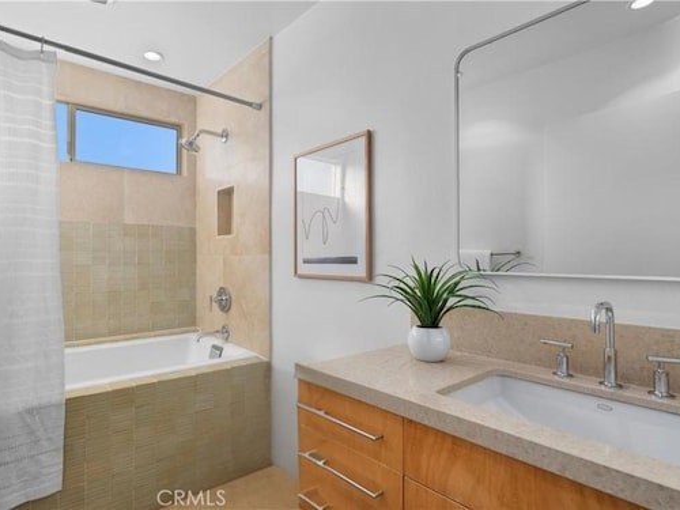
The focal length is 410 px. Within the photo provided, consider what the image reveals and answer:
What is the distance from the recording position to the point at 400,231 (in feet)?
5.72

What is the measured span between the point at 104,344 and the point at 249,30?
2.31m

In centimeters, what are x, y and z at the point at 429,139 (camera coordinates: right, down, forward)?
(35, -46, 164)

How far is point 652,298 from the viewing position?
1.13 meters

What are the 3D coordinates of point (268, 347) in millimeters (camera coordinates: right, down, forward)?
(-442, 569, 2496)

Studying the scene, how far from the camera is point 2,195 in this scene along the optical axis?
157 cm

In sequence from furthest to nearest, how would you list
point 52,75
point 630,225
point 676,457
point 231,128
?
point 231,128 > point 52,75 > point 630,225 > point 676,457

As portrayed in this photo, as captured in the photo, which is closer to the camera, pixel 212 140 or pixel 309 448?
pixel 309 448

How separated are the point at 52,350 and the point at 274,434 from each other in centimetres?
132

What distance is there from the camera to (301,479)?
137cm

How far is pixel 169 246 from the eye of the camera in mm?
3212

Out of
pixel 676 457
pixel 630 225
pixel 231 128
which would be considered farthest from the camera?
pixel 231 128

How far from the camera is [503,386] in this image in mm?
1291

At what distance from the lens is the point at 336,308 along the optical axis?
2.05 m

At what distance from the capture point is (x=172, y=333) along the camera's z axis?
3.17m

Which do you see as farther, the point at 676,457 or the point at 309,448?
the point at 309,448

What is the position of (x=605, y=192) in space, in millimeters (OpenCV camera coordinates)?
(760, -179, 1207)

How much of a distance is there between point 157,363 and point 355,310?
6.27 ft

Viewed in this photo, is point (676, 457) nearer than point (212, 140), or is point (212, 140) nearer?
point (676, 457)

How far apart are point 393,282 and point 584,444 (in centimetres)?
103

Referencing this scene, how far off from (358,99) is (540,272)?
3.72 ft

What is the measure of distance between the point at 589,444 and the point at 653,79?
3.16ft

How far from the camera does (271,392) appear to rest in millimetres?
2484
